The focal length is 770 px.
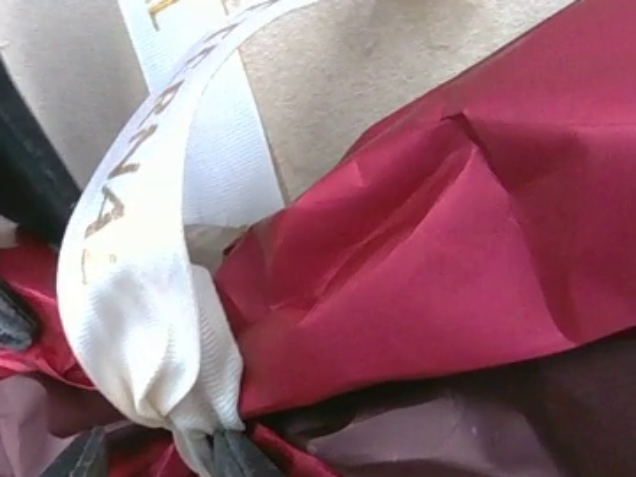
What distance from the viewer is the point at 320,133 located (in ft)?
0.573

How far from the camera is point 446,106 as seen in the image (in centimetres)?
10.7

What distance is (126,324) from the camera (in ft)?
0.403

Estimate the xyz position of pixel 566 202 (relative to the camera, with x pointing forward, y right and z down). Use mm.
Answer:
(100, 29, -4)

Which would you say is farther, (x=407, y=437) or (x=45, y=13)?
(x=45, y=13)

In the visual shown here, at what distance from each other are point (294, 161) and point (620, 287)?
90 mm

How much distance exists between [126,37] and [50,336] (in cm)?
8.5

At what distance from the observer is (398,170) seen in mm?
111

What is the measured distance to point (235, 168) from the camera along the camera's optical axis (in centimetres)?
18.2

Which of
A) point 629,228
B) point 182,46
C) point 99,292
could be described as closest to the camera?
point 629,228

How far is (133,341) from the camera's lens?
12.4 cm

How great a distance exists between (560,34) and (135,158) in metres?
0.063

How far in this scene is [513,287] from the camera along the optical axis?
4.20 inches

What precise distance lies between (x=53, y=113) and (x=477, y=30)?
110 mm

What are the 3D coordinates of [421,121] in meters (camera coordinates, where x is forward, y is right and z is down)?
(0.109, 0.013, -0.016)

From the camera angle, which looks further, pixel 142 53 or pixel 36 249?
pixel 142 53

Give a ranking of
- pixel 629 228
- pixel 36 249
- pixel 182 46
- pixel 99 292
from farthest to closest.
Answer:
pixel 182 46 > pixel 36 249 > pixel 99 292 > pixel 629 228

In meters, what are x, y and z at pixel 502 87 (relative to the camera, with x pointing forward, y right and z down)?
(0.102, 0.022, -0.019)

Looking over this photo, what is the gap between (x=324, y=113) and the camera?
17.4cm

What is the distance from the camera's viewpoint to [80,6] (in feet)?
0.658

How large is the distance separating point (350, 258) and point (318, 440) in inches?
1.36

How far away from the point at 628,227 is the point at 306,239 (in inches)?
1.78

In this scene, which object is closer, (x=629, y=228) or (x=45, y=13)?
(x=629, y=228)
